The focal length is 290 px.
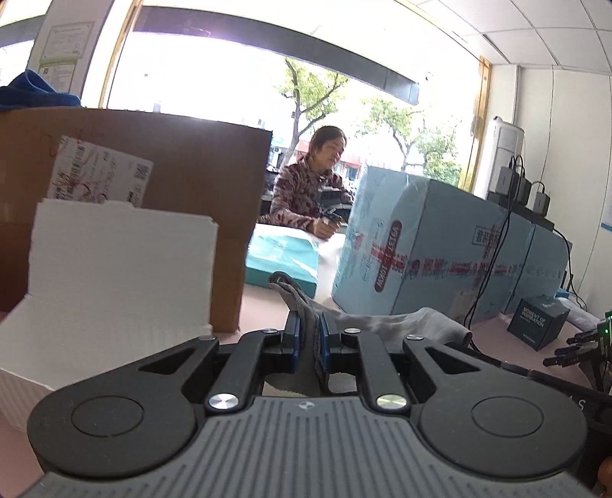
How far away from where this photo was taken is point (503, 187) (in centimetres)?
53.4

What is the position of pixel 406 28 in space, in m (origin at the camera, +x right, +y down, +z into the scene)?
(1.055, -2.354, 2.231)

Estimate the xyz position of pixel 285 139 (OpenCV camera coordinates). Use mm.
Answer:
(-275, -1434, 3534)

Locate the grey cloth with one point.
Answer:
(367, 322)

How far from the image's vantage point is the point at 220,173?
30.8cm

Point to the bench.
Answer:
[493, 341]

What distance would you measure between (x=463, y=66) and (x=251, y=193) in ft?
12.021

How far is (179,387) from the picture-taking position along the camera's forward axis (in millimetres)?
63

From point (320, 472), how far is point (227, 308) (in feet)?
1.165

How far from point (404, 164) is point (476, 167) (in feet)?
4.920

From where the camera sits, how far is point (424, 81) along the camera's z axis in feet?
11.367

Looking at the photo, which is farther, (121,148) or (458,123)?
(458,123)

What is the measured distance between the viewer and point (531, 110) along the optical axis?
188.2cm

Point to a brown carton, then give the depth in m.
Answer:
(199, 172), 0.298 m

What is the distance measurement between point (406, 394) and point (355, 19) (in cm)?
344.7

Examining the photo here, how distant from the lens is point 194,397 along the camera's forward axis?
0.222ft

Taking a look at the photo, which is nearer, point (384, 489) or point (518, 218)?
point (384, 489)

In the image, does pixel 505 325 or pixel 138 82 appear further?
pixel 138 82

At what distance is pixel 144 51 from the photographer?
229.8 centimetres

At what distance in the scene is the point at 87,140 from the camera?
23.2 centimetres
